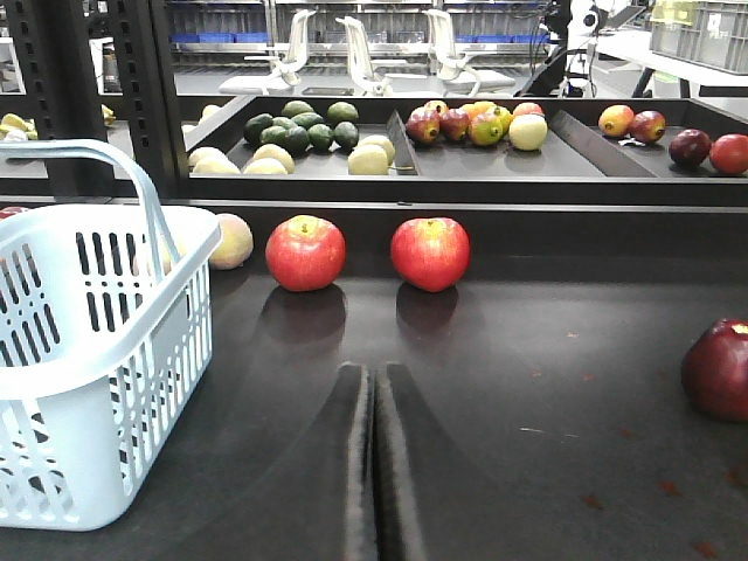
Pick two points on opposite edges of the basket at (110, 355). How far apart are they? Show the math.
True size ≈ 25.5 cm
Endpoints: (110, 146), (110, 521)
Size in pixels = 521 - 146 = 375 px
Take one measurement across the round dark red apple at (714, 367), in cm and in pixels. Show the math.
True size ≈ 8.0 cm
Endpoints: (714, 323), (714, 416)
Size in pixels = 416 - 323 = 93 px
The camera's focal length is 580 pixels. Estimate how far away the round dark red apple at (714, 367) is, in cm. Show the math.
Distance from the camera = focal length · true size / size in pixels = 580 · 8.0 / 93 = 49.9 cm
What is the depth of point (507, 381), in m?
0.564
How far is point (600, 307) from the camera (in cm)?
69.5
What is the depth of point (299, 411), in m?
0.524
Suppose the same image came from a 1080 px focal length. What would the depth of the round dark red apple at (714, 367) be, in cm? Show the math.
Distance from the camera = focal length · true size / size in pixels = 1080 · 8.0 / 93 = 92.9 cm
